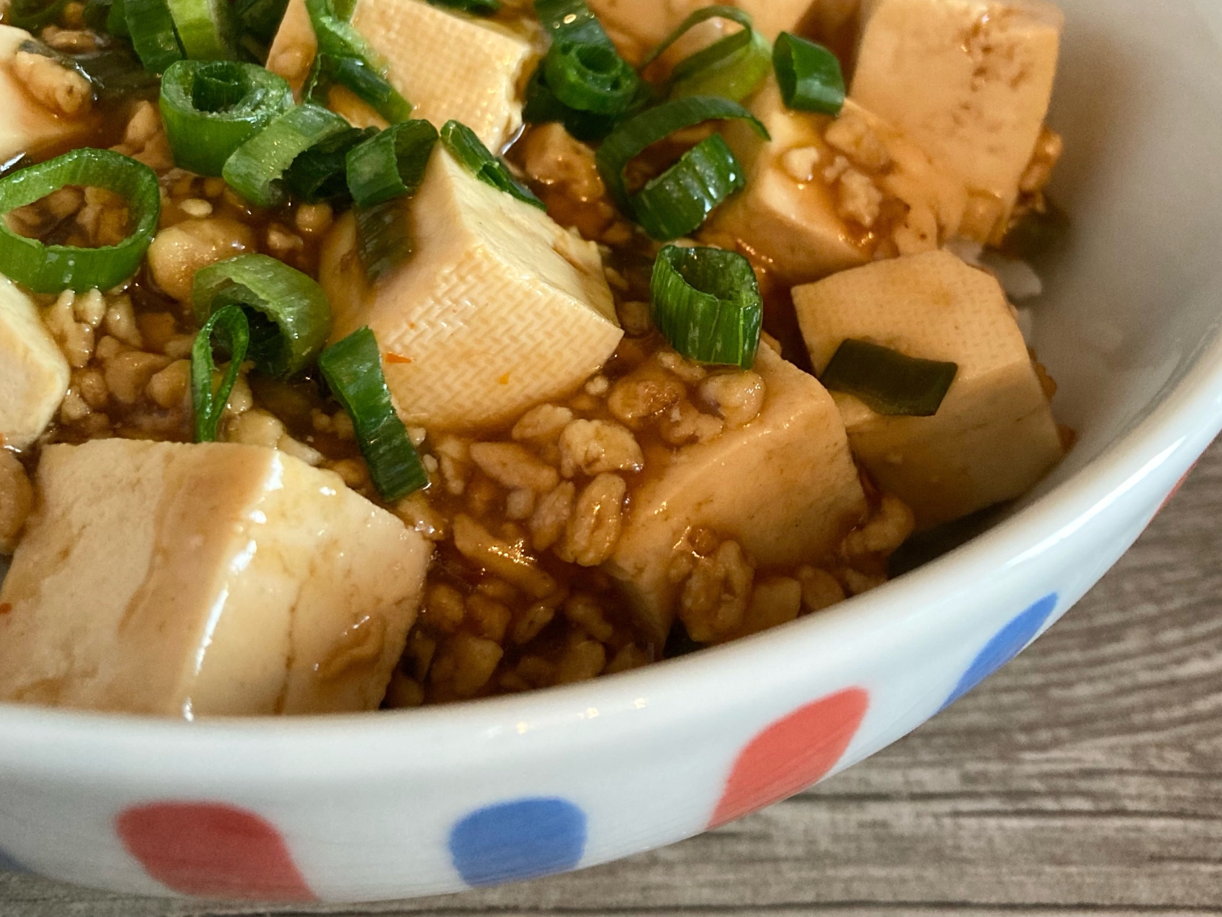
What's the z-distance of the green onion ring at (x=372, y=412) from the camera, in cm? 16.0 centimeters
Depth of the tofu cube at (x=745, y=494) from the viewer, in cm? 16.5 centimeters
How far is the surface at (x=512, y=474) from where the picture was taken, in cm? 16.4 centimeters
I want to know how far the surface at (x=501, y=63) is from the camera. In cm, please. 18.1 centimeters
How far into the scene is the surface at (x=256, y=372), counting from the camera, in cm? 16.6 centimeters
what is distance of the surface at (x=991, y=368) to the camera
In cm, please. 17.2 centimeters
